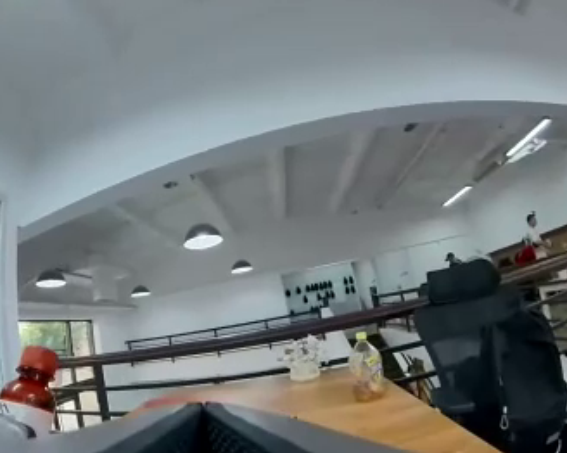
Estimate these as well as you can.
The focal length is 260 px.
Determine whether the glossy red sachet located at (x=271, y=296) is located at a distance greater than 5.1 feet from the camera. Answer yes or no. not in frame
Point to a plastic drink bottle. (x=363, y=363)
